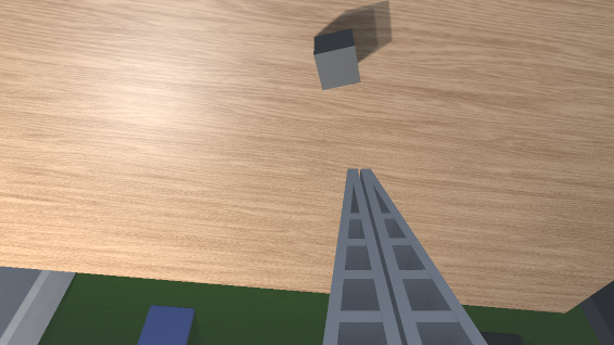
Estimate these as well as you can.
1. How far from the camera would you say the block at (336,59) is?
Roughly 264 mm from the viewpoint.
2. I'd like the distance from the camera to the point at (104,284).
Estimated at 2133 mm.
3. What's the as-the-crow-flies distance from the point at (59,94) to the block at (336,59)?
About 256 mm apart.
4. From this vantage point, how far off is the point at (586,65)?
Roughly 295 mm from the viewpoint.
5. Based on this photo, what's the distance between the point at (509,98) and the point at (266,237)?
I'd say 320 mm.
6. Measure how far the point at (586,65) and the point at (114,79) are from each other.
Around 400 mm.
